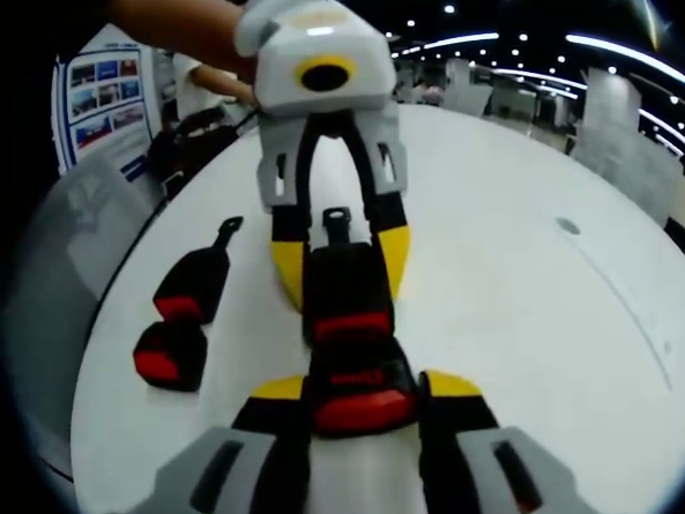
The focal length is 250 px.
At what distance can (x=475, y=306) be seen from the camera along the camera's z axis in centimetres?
15.1

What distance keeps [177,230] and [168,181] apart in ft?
5.445

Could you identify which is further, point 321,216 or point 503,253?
point 321,216

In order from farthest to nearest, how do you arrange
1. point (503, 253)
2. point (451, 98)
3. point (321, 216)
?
1. point (451, 98)
2. point (321, 216)
3. point (503, 253)

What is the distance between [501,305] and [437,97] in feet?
16.383

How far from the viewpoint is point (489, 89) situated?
3.105ft

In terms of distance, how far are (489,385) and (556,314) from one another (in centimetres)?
9.0

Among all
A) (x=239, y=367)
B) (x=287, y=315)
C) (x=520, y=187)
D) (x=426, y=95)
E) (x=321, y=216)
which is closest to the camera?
(x=239, y=367)

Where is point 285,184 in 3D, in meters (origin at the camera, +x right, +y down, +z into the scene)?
(-0.036, -0.046, 0.145)

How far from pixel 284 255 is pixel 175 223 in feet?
0.905

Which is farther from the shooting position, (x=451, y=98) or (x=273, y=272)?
(x=451, y=98)

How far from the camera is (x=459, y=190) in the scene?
11.50 inches

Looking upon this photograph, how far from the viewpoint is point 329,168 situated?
38.3 centimetres

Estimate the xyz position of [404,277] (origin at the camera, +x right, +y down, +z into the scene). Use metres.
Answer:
(0.047, 0.016, 0.180)

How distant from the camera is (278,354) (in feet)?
0.460

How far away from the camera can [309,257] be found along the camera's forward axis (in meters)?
0.162

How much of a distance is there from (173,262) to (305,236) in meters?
0.185

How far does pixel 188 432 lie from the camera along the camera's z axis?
0.317 feet

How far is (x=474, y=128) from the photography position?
2.261 ft

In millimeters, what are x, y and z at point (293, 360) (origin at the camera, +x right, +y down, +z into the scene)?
(-30, 62, 136)

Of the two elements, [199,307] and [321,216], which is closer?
[199,307]

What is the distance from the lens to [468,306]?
0.499ft

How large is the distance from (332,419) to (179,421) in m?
0.106
